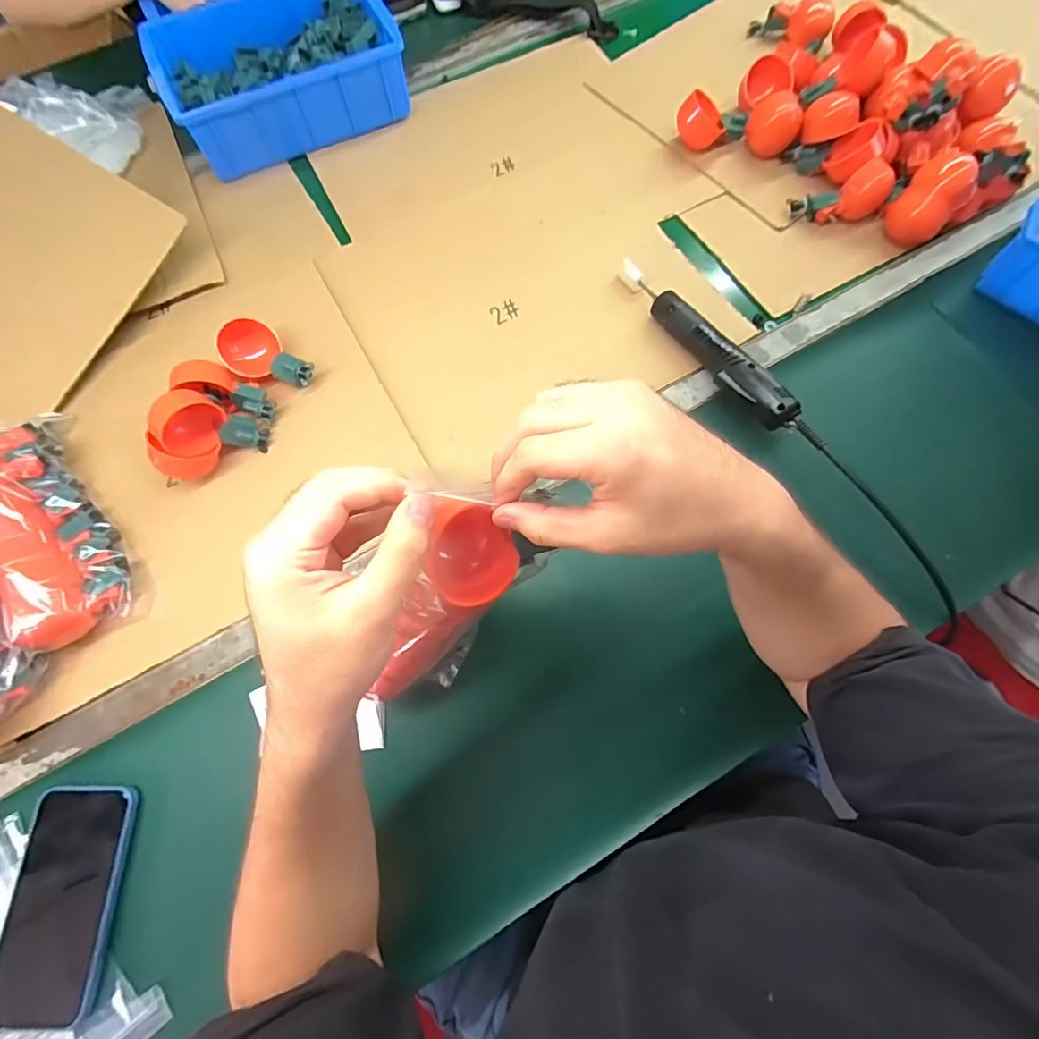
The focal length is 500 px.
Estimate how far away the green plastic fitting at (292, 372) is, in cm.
55.0
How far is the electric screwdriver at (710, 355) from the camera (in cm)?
54.7
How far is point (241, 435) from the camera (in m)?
0.517
